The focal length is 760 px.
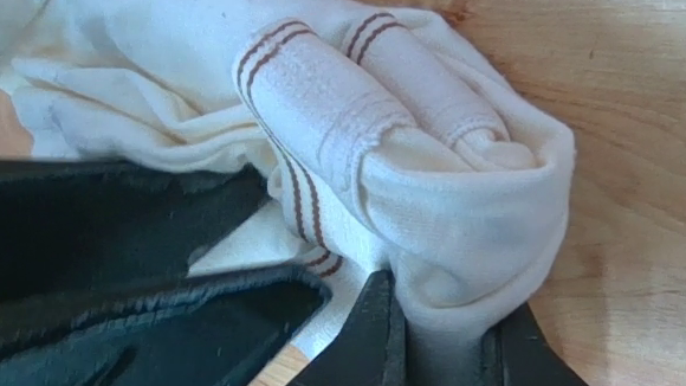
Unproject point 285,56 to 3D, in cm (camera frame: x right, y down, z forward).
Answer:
(-0.9, -2.2, 12.6)

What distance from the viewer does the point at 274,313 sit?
14.6cm

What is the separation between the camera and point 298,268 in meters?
0.150

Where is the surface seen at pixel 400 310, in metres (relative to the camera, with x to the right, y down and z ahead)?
(0.009, 0.018, 0.119)

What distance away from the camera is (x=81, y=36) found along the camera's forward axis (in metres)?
0.179

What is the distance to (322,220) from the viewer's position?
5.81 inches

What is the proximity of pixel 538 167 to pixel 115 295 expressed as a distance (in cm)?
7.3

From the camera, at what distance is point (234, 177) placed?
17.3cm

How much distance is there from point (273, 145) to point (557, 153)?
0.183 feet

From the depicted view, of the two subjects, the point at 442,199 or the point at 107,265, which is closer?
the point at 442,199

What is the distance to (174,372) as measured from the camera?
0.470 ft

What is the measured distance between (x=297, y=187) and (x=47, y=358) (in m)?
0.052

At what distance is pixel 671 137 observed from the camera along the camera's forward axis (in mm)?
120

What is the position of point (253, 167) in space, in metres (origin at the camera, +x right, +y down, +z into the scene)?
(-0.018, -0.005, 0.171)

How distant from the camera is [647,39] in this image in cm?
11.5

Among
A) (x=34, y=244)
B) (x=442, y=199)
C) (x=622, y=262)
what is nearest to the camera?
(x=442, y=199)

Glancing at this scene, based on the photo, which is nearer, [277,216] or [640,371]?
[640,371]

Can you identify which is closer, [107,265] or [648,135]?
[648,135]

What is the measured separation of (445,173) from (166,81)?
0.083 meters

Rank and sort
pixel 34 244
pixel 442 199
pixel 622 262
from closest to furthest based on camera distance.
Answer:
pixel 442 199
pixel 622 262
pixel 34 244

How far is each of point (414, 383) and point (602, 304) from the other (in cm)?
6.7

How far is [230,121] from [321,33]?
1.37 inches

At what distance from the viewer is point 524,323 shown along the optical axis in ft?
0.370
